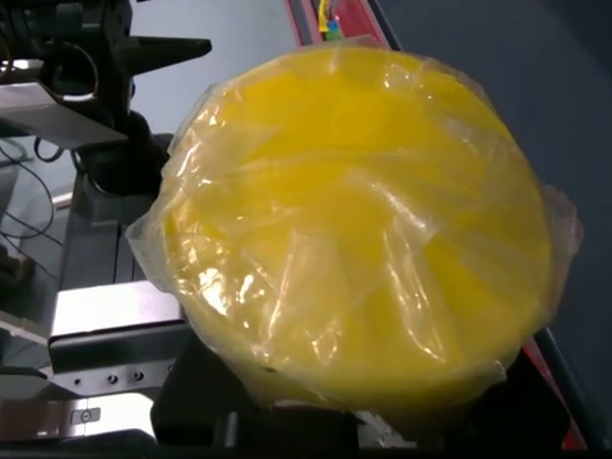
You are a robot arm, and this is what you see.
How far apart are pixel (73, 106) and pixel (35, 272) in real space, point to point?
1.406 m
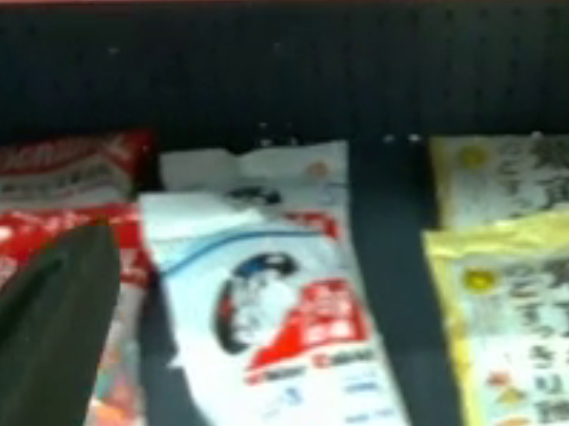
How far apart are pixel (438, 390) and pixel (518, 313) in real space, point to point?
0.066 m
